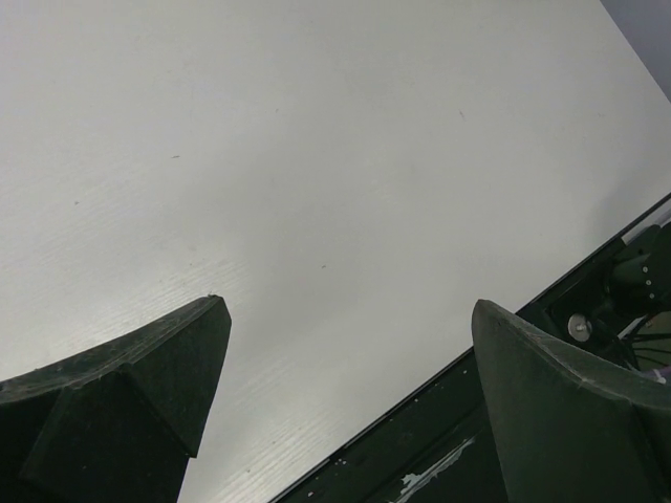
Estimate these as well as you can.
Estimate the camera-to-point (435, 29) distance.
20.7 in
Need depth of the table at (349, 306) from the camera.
16.9 in
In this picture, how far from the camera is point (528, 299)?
18.5 in
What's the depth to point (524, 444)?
3.8 in
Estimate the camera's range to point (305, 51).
19.0 in
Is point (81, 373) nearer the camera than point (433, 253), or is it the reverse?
Point (81, 373)
